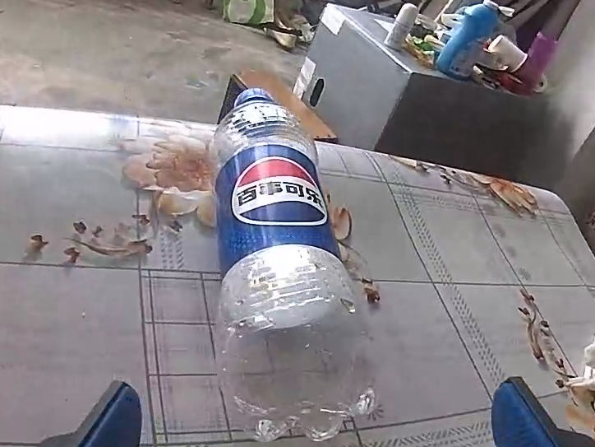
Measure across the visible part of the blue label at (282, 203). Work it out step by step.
True size ≈ 5.5 cm
Endpoints: (217, 213), (324, 197)
Size in pixels = sqrt((324 - 217)^2 + (213 - 197)^2) = 108 px
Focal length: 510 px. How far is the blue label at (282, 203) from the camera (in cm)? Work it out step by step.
Depth = focal length * true size / size in pixels = 510 * 5.5 / 108 = 26.0 cm
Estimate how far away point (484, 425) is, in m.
0.270
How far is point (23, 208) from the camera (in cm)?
25.5
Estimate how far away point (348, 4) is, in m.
1.432
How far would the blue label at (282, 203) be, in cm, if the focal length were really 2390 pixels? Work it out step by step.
Depth = focal length * true size / size in pixels = 2390 * 5.5 / 108 = 121.7 cm
